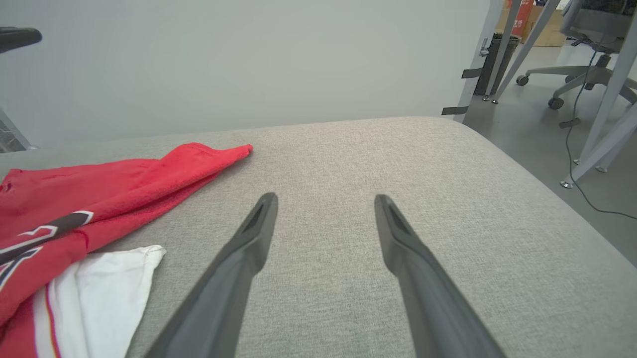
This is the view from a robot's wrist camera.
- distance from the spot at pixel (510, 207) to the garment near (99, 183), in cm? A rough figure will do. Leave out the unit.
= 44
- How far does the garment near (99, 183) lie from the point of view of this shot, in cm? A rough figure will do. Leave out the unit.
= 27
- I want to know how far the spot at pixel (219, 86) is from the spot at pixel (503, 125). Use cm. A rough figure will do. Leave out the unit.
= 122
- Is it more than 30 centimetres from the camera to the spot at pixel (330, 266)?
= No.
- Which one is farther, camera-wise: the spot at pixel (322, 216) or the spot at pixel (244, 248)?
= spot at pixel (322, 216)
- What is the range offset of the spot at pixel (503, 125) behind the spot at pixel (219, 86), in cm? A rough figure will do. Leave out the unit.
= 61
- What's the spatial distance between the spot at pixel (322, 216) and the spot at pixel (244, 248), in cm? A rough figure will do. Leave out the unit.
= 16
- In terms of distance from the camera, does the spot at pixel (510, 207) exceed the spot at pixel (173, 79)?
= No.
